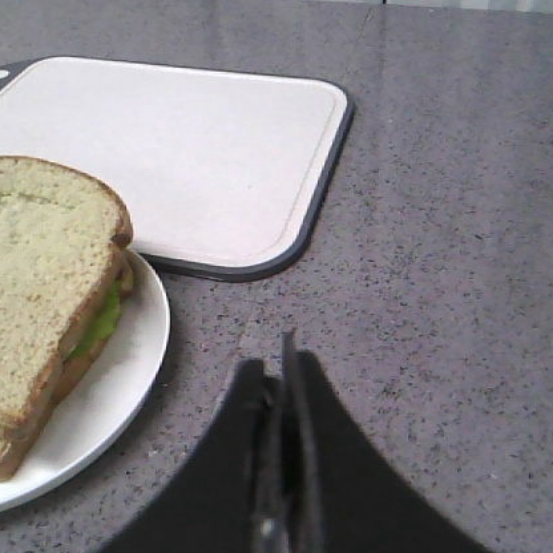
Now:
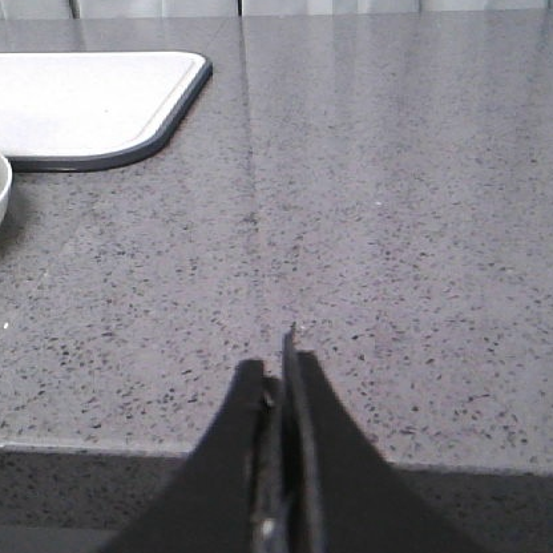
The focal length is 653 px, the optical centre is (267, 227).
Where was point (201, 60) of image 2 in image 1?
[343, 100]
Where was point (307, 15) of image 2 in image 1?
[459, 9]
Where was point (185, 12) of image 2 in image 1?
out of view
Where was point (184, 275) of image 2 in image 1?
hidden
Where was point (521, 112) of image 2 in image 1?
out of view
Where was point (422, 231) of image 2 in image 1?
out of view
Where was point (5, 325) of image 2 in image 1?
hidden
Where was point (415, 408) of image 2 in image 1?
out of view
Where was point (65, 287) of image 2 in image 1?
hidden
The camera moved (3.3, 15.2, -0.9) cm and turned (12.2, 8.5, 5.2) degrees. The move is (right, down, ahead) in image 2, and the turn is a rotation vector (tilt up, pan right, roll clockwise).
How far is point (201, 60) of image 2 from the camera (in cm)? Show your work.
Same point in image 1: (343, 100)
Lens distortion: small
Without the rotation = (343, 100) rotated by (-12.2, -8.5, -5.2) degrees = (240, 239)
Shift in y = 239 − 60 = 179 px
Pixels from centre = 239 − 227 = 12 px
Depth = (focal length × move down − pixels from centre × move ahead) / shift = (653 × 15.2 − 12 × (-0.9)) / 179 = (9925.6 − (-10.8)) / 179 = 9936.4 / 179 = 55.5 cm
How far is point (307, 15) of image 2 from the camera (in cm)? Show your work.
Same point in image 1: (459, 9)
Lens distortion: small
Without the rotation = (459, 9) rotated by (-12.2, -8.5, -5.2) degrees = (338, 149)
Shift in y = 149 − 15 = 134 px
Pixels from centre = 149 − 227 = -78 px
Depth = (focal length × move down − pixels from centre × move ahead) / shift = (653 × 15.2 − (-78) × (-0.9)) / 134 = (9925.6 − 70.2) / 134 = 9855.4 / 134 = 73.5 cm
